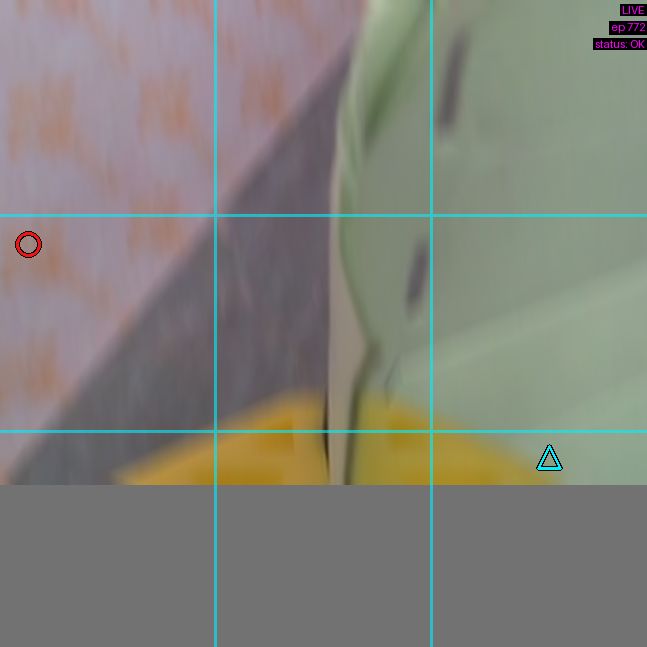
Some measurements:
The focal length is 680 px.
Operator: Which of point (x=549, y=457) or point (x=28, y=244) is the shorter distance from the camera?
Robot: point (x=549, y=457)
